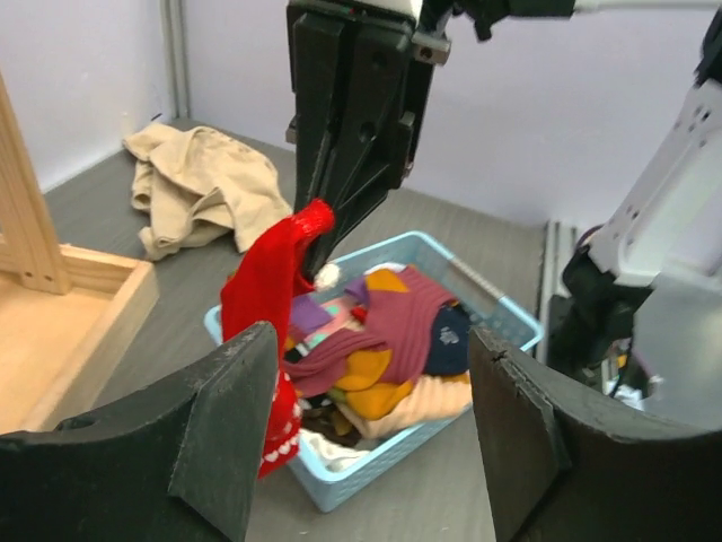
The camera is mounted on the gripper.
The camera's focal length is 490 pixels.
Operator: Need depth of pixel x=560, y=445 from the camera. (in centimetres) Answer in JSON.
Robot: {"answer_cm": 7.2}
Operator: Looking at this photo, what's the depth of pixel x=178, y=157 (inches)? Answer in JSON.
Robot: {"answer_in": 29.6}
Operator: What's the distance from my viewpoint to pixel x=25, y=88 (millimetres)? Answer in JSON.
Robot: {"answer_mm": 651}
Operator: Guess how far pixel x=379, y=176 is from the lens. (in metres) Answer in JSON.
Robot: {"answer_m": 0.278}
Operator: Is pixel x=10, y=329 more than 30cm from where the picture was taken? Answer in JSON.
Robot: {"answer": true}
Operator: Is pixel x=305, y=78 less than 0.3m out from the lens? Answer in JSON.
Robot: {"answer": true}
